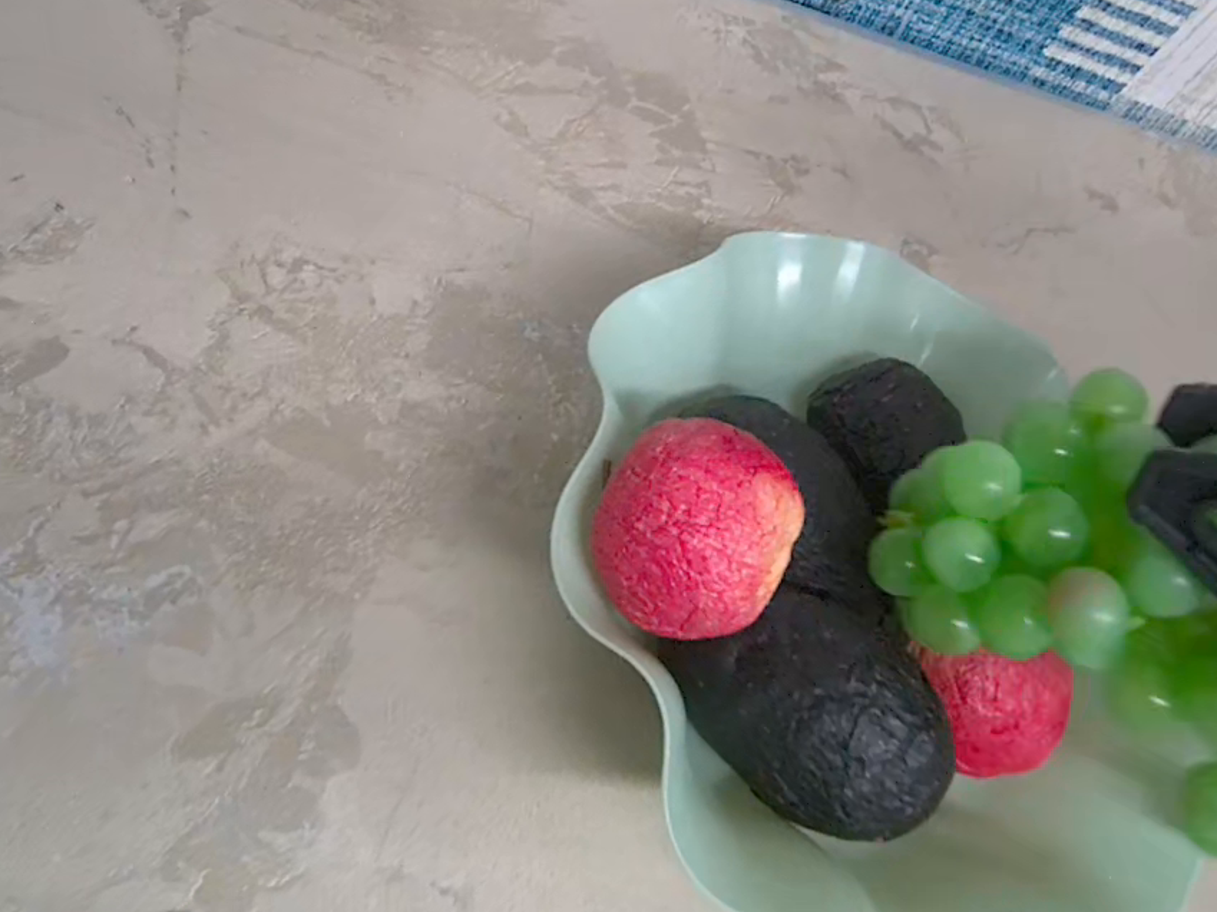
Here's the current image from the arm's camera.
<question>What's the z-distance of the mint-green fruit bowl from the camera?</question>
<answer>300 millimeters</answer>
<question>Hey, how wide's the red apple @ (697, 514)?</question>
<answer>50 millimeters</answer>
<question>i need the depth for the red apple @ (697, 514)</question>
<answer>242 millimeters</answer>
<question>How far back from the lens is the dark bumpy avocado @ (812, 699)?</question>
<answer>266 millimeters</answer>
